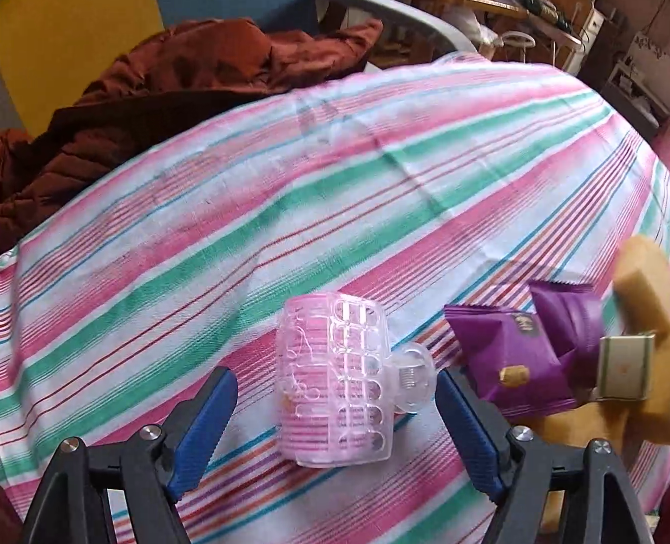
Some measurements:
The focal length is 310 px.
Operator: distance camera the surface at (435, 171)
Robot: 19.3 centimeters.
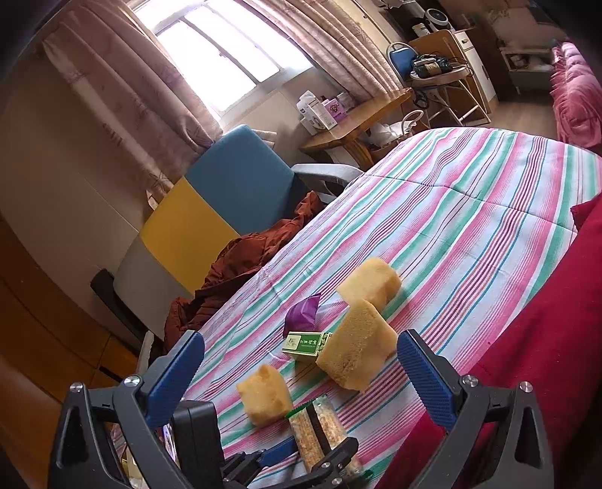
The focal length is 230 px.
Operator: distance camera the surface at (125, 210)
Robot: 104.5 centimeters.
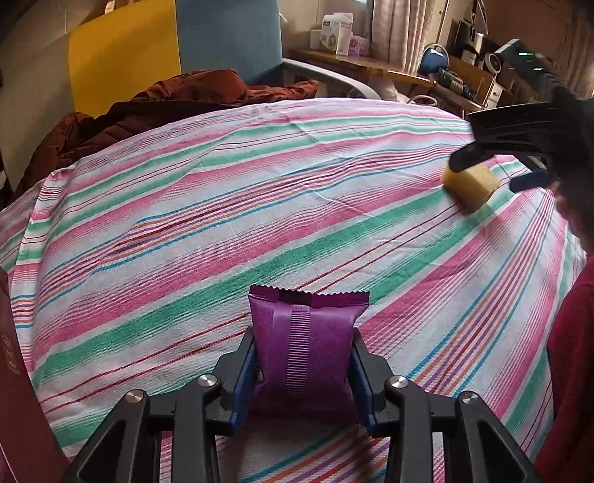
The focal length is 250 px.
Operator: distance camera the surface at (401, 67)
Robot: 106.0 centimeters.
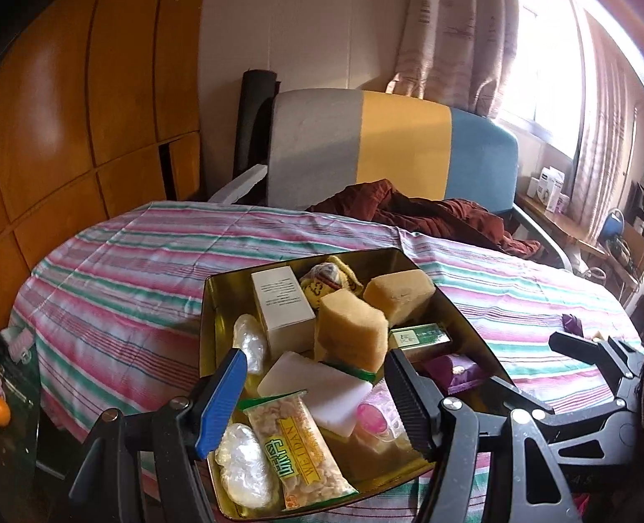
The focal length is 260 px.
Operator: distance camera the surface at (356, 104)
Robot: 90.0 centimeters.
